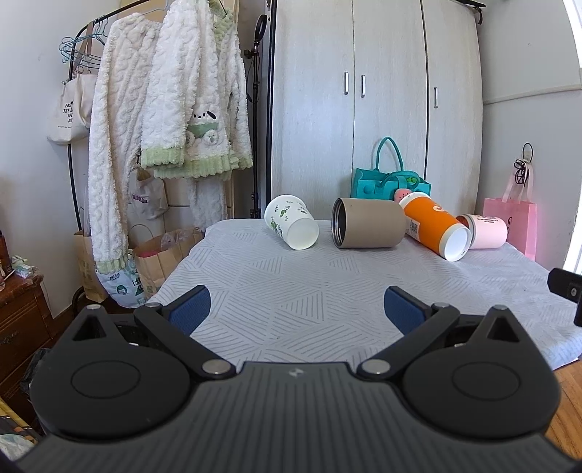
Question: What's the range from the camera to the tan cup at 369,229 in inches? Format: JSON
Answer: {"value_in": 14.8}

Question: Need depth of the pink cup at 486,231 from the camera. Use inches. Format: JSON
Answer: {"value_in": 15.2}

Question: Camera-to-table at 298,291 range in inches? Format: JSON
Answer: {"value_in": 11.2}

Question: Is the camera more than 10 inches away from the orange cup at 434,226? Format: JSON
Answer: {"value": true}

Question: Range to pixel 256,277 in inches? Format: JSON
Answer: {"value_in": 12.2}

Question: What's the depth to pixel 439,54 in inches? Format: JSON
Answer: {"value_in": 37.0}

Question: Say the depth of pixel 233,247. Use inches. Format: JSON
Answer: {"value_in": 15.4}

